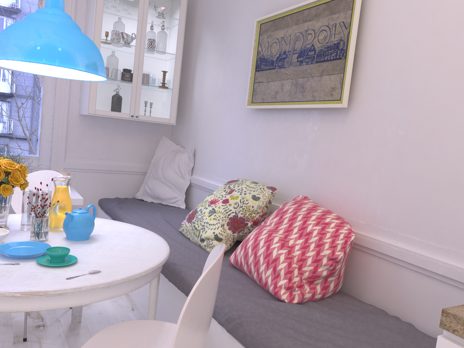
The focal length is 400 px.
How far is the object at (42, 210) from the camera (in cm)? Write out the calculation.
Endpoints: (42, 188), (39, 241)
Physical span ≈ 23.6 cm
Apparent span = √((42 - 39)² + (241 - 188)²) = 53 px
Distance from the camera = focal length · physical span / apparent span = 400 · 23.6 / 53 = 178.1 cm
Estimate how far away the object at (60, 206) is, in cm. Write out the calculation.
Endpoints: (60, 176), (60, 230)
Physical span ≈ 27.0 cm
Apparent span = 230 - 176 = 54 px
Distance from the camera = focal length · physical span / apparent span = 400 · 27.0 / 54 = 200.0 cm
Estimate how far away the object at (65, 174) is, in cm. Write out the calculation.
Endpoints: (57, 169), (70, 185)
Physical span ≈ 16.9 cm
Apparent span = √((70 - 57)² + (185 - 169)²) = 21 px
Distance from the camera = focal length · physical span / apparent span = 400 · 16.9 / 21 = 321.9 cm
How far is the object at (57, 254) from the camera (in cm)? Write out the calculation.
Endpoints: (45, 252), (69, 252)
Physical span ≈ 9.3 cm
Apparent span = 69 - 45 = 24 px
Distance from the camera = focal length · physical span / apparent span = 400 · 9.3 / 24 = 155.0 cm
